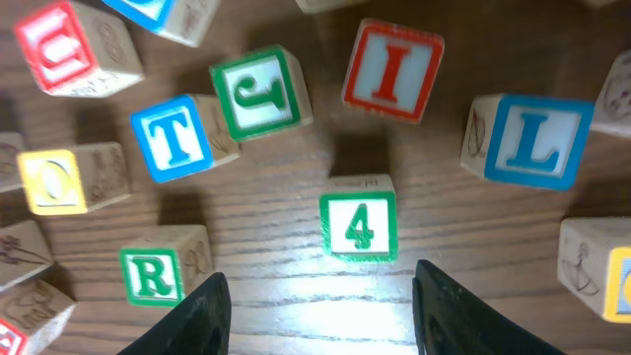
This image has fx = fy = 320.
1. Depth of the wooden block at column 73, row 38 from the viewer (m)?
0.129
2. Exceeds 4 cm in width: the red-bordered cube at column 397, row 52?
no
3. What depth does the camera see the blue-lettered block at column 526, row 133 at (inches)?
4.3
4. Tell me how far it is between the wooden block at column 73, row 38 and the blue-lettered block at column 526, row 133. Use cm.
17.8
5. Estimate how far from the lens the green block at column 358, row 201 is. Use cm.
12.5
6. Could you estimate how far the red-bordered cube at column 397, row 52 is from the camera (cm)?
11.2
